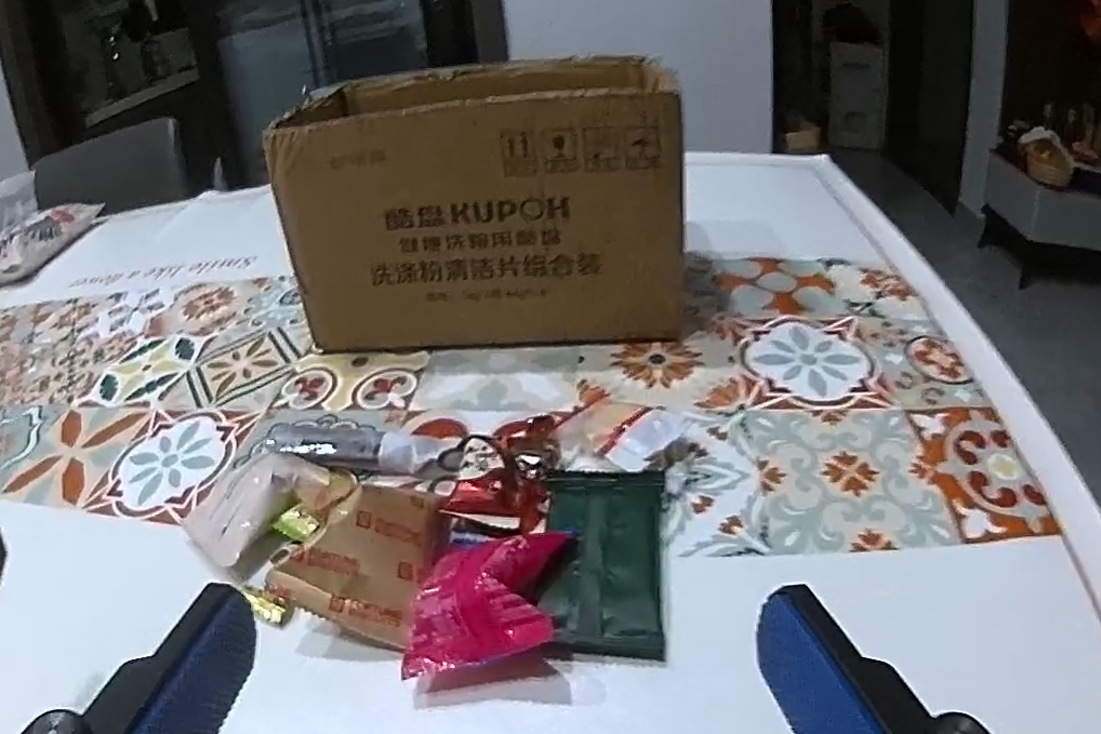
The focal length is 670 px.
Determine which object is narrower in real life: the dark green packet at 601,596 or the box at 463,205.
the dark green packet
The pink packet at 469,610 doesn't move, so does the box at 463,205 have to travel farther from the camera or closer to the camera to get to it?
closer
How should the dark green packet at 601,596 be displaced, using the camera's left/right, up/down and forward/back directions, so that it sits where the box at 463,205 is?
left by 60 millimeters / up by 179 millimeters / forward by 107 millimeters
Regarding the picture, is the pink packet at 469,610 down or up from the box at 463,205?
down
